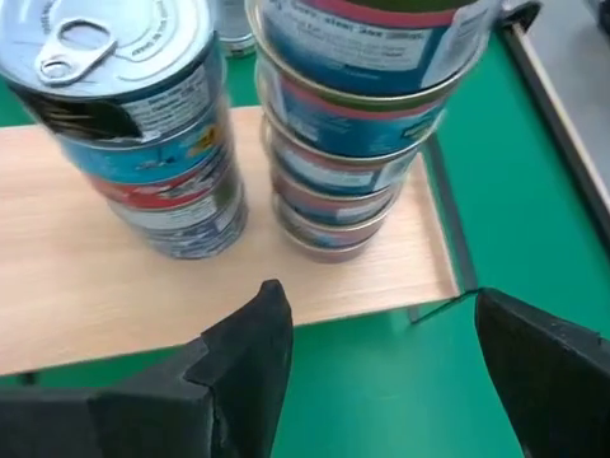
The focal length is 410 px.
From the camera's perspective, if the gripper moves sideways to knock the silver lid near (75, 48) aside, is the gripper side farthest from the silver lid its left or right? right
If I pad the canvas so the silver lid ends up centred, which side needs no padding, left or right? right
